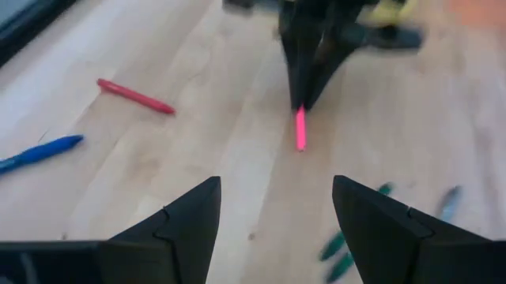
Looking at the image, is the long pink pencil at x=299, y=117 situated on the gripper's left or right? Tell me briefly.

Hmm, right.

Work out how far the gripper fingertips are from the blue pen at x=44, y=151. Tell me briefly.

21.4 cm, roughly.

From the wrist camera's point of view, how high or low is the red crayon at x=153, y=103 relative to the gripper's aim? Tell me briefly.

You need 0.8 cm up.

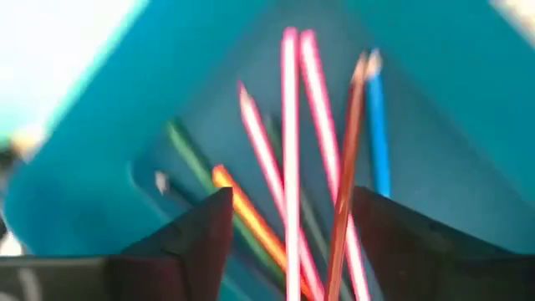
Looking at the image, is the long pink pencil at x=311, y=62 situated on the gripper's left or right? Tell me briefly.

Hmm, right.

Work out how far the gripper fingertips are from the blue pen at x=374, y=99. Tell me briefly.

7.2 cm, roughly.

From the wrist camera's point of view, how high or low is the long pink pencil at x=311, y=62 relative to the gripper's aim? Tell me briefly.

You need 5.2 cm up.

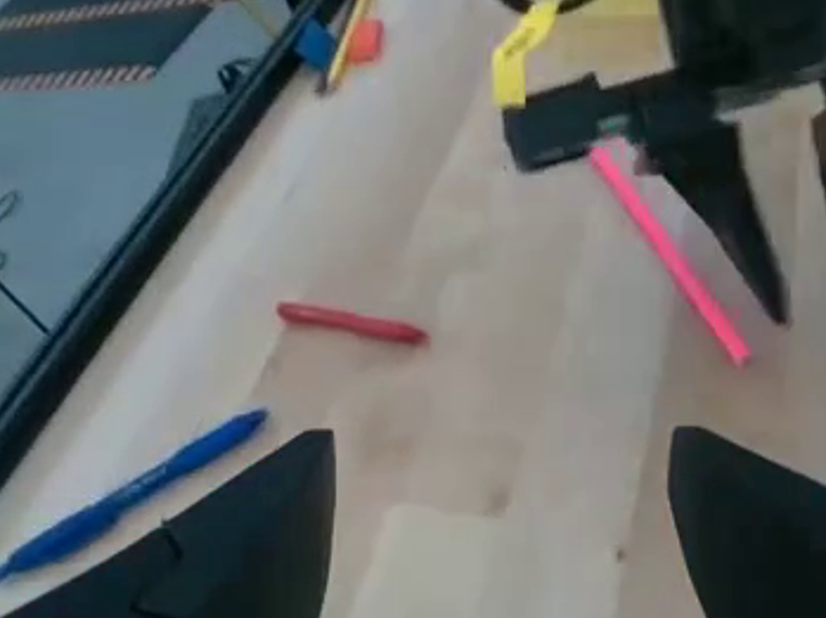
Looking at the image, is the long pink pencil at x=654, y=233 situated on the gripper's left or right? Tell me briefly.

Hmm, right.

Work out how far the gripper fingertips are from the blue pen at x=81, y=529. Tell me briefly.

29.0 cm, roughly.

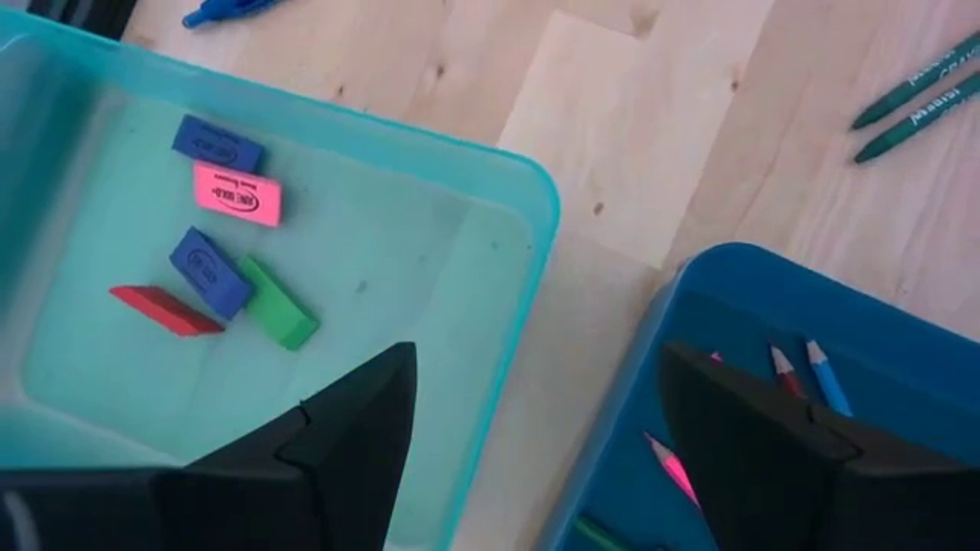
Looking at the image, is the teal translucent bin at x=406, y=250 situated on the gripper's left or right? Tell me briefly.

Hmm, left.

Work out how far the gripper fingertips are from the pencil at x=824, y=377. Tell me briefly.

17.0 cm, roughly.

